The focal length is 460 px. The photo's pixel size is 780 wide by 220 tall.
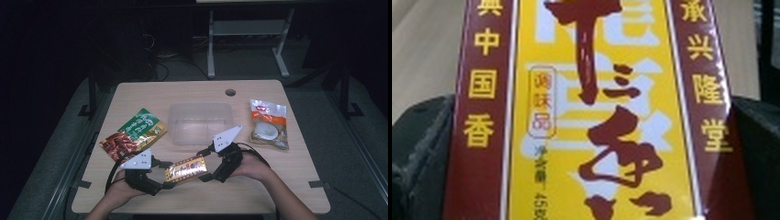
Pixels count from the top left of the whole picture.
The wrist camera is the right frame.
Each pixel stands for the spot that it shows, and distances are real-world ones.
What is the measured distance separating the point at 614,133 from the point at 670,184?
0.012 m

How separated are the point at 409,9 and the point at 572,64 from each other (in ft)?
0.693

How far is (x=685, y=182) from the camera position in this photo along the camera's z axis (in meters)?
0.078

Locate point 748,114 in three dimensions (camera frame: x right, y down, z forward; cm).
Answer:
(2.7, 0.1, 8.0)

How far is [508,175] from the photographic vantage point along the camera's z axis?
0.077 metres

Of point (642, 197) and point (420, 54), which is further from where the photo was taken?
point (420, 54)

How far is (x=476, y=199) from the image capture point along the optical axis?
0.076 metres

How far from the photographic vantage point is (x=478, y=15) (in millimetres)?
92

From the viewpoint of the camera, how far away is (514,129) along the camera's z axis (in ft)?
0.265

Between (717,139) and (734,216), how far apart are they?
1.3 cm

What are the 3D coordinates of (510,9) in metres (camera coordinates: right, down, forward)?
(-0.015, -0.020, 0.092)

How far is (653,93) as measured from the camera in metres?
0.085

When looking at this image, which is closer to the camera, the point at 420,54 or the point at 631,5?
the point at 631,5

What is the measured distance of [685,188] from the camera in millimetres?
77

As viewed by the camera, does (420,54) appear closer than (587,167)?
No

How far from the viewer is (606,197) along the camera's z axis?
76mm

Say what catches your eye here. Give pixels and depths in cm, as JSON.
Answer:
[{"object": "spice box", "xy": [584, 48], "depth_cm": 8.8}]
